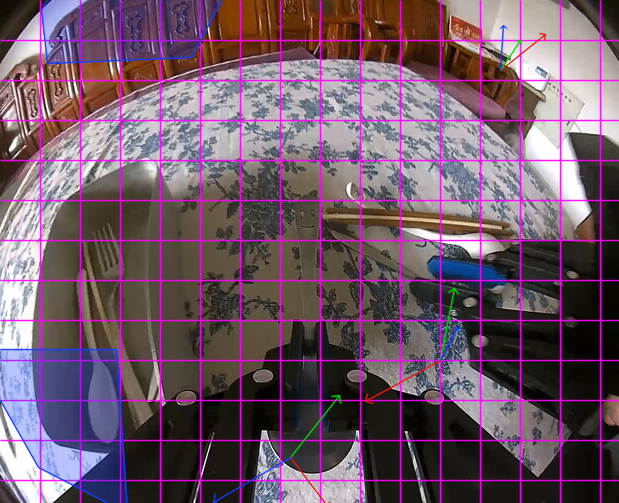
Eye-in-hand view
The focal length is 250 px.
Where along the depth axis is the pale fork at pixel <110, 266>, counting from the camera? The camera is 16.7cm from the pale fork at pixel <110, 266>.
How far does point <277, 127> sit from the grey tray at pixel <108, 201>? Straight line: 20.9cm.
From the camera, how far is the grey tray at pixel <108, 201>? The depth is 17.4cm.
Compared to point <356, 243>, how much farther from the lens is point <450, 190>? Roughly 4.3cm farther from the camera.
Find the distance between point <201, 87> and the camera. It's about 37.4cm away.
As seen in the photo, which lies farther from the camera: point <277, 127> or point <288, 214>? It would be point <277, 127>.
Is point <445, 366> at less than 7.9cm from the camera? no
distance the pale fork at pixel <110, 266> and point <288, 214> ~16.7cm
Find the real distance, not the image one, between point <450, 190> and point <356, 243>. Around 13.8cm, point to point.
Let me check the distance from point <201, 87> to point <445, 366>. Somewhere around 55.5cm.
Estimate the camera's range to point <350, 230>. Somewhere near 19.7cm.
